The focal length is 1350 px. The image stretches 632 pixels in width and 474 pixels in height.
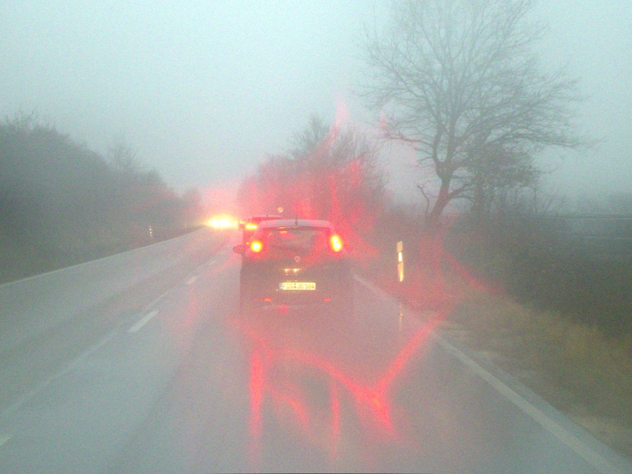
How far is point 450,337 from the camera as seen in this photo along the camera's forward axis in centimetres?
1768

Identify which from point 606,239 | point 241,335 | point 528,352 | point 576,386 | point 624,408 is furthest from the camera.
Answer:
point 606,239

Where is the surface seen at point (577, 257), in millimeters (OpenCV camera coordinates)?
(5449, 433, 28199)

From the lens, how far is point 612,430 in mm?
9971

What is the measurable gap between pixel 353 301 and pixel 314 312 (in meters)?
0.56

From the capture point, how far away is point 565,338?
1502 centimetres

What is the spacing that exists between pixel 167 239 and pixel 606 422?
227 ft

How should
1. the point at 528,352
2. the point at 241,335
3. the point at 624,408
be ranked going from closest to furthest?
1. the point at 624,408
2. the point at 528,352
3. the point at 241,335

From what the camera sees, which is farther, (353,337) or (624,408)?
(353,337)

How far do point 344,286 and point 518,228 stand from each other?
1961 centimetres

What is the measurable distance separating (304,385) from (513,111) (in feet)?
114

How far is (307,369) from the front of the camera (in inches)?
732

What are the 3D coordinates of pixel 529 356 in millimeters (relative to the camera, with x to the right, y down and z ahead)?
(2229, 1242, 14104)

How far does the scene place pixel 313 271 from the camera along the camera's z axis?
1860 cm

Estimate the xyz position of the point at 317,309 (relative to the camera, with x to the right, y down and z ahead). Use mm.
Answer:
(18, 999, 18649)

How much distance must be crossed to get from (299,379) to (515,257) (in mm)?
14619

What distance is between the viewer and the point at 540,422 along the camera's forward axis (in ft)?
33.7

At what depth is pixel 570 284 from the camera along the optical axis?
2784cm

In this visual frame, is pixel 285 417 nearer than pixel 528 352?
No

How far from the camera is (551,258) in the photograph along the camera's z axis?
31676 millimetres

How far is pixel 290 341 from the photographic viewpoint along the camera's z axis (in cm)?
1860

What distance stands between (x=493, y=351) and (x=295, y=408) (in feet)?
13.8

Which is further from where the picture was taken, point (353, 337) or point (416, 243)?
point (416, 243)
